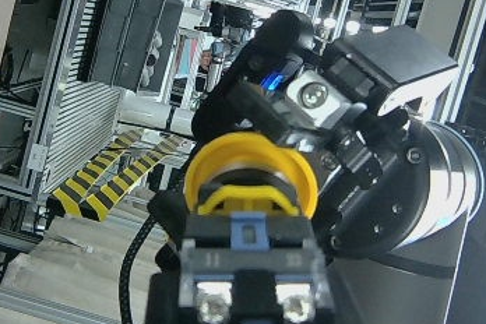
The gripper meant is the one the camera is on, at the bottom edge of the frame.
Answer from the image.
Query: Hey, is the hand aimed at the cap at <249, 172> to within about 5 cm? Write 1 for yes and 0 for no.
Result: 1
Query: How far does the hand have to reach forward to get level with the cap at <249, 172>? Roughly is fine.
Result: ~3 cm
